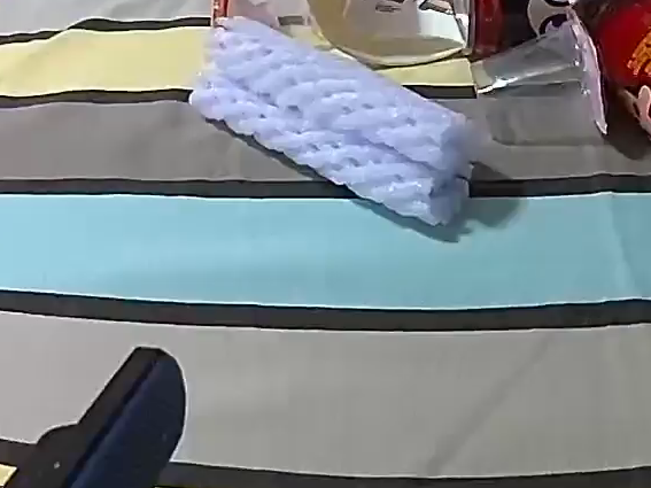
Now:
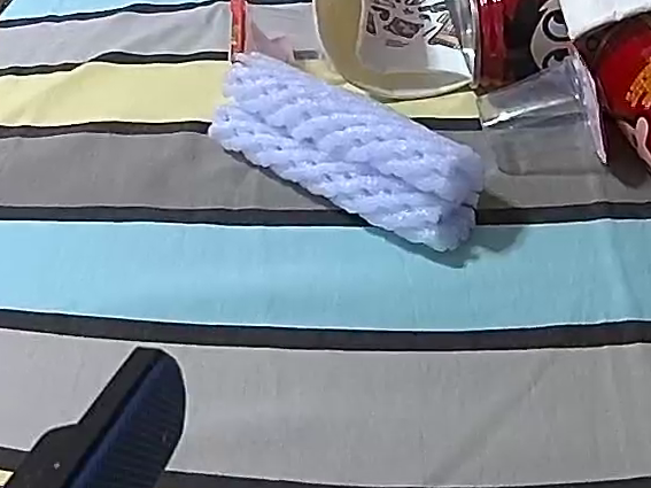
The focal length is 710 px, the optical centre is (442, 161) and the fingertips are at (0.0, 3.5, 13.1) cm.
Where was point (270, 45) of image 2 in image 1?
[254, 10]
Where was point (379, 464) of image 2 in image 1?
[368, 451]
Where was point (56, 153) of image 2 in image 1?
[33, 123]
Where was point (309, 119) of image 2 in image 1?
[294, 86]
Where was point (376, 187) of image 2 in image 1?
[365, 157]
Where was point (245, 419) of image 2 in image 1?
[227, 403]
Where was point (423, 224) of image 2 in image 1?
[414, 196]
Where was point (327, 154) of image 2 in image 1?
[313, 122]
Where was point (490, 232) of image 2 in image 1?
[485, 205]
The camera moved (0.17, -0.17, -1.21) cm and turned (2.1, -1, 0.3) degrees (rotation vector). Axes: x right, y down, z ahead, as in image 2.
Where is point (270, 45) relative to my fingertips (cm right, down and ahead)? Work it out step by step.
In image 1: (254, 10)
Lens distortion: small
Without the rotation = (254, 10) rotated by (-2.1, 1, -0.3) degrees = (268, 39)
Parallax in y = 39 - 45 = -6 px, too small to triangulate
Depth by eye ≈ 29.7 cm
Right of the camera ≈ -7.4 cm
Down from the camera ≈ -5.0 cm
From the fingertips = (right, down, depth) - fingertips = (-7.4, -5.0, 29.7) - (0.0, 3.5, 13.1) = (-7.4, -8.5, 16.6) cm
Is that point where the fingertips would close? no
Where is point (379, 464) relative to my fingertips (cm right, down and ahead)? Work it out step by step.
In image 1: (368, 451)
Lens distortion: too large to triangulate
Depth by eye ≈ 17.7 cm
Right of the camera ≈ -1.7 cm
Down from the camera ≈ 8.1 cm
From the fingertips = (right, down, depth) - fingertips = (-1.7, 8.1, 17.7) - (0.0, 3.5, 13.1) = (-1.7, 4.6, 4.6) cm
Is that point where the fingertips would close? no
